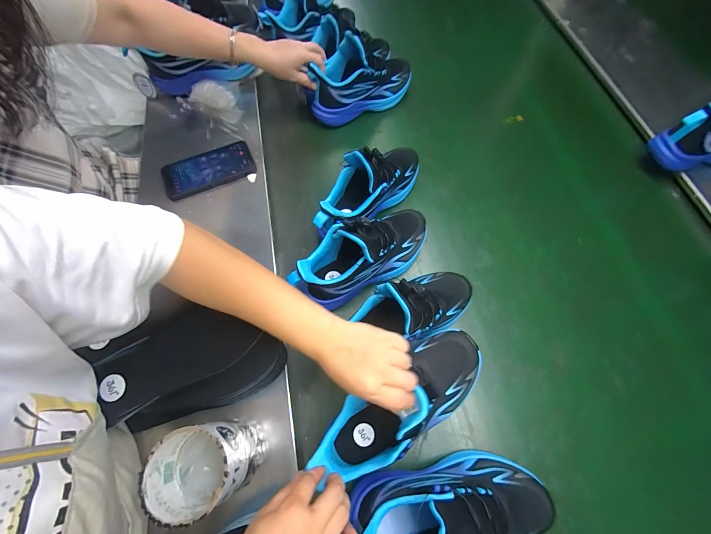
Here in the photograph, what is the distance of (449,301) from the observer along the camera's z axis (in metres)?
0.45

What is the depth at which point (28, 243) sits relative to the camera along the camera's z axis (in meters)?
0.19

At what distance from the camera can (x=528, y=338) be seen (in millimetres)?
475

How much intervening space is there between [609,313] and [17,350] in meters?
0.70

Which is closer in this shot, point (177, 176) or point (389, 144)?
point (177, 176)

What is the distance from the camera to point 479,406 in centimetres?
43.4

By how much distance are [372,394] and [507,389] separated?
10.82 inches

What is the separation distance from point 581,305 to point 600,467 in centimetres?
23.1

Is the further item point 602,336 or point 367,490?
point 602,336

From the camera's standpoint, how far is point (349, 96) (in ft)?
1.98

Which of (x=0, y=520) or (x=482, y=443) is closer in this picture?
(x=0, y=520)

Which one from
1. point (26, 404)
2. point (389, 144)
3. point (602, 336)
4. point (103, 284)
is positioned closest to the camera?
point (26, 404)

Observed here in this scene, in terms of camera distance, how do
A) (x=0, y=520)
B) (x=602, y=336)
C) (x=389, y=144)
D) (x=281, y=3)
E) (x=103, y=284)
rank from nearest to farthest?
(x=0, y=520) < (x=103, y=284) < (x=602, y=336) < (x=389, y=144) < (x=281, y=3)

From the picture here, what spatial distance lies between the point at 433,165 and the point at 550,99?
448mm

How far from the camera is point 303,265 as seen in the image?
1.324 ft

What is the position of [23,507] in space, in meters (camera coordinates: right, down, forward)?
(-0.180, 0.130, 0.162)

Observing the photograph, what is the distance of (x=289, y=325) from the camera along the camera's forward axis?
29.0 cm

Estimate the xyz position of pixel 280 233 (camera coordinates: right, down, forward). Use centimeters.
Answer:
(-14.1, -6.4, 56.1)

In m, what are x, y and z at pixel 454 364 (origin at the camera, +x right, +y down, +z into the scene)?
(0.124, 0.121, 0.375)

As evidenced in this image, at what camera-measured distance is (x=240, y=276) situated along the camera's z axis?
28.0 centimetres

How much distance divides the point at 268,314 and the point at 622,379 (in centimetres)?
52.0

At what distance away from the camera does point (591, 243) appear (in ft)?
1.87

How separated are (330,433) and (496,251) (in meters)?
0.41
